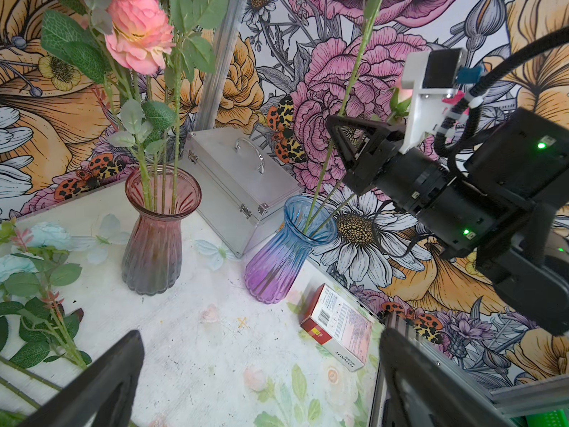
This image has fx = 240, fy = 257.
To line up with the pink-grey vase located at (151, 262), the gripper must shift left.
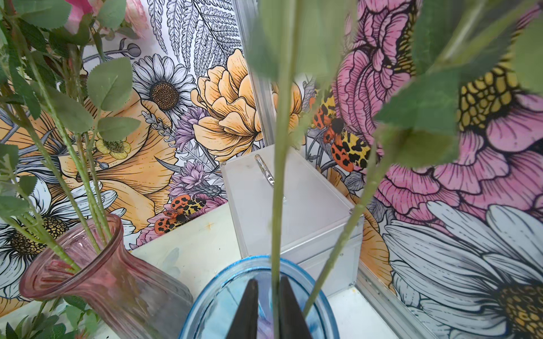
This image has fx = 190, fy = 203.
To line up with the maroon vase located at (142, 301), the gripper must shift left.
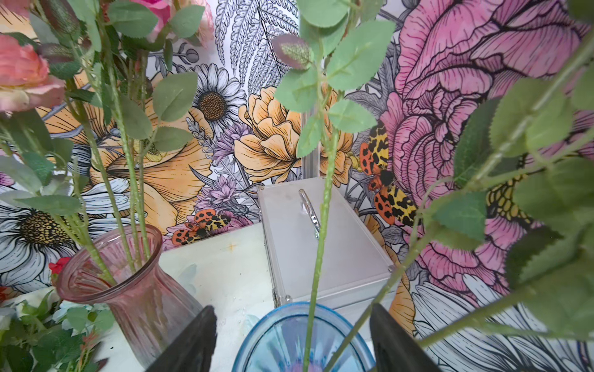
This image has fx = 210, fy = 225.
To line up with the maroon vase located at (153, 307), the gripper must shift left.
